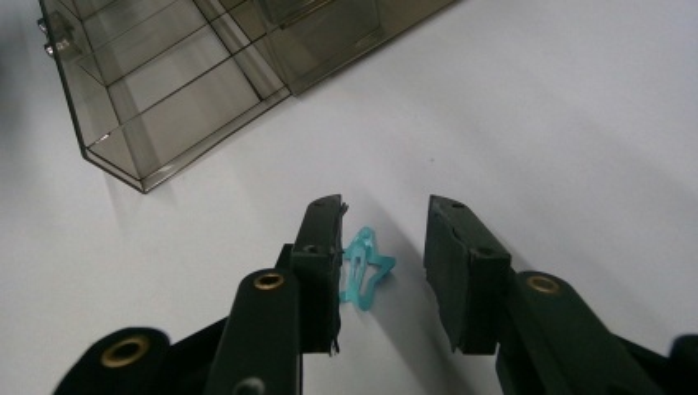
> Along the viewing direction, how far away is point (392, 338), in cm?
Somewhere near 10.8 centimetres.
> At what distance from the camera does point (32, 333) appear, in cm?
About 13.4 centimetres from the camera.
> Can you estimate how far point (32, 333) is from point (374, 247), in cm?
Straight line: 13.3 centimetres.
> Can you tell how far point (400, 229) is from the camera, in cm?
It's roughly 12.3 centimetres from the lens.
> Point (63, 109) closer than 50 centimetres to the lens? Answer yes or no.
yes
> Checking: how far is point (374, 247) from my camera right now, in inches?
4.8 inches, roughly.
